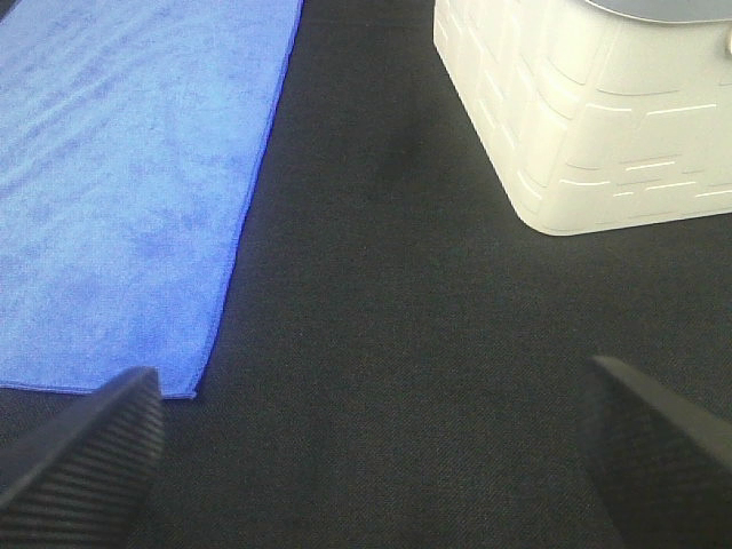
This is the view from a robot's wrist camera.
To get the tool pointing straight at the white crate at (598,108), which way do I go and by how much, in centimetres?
13.8 cm right and 3.3 cm up
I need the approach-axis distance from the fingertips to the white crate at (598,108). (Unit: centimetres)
about 23.5 cm
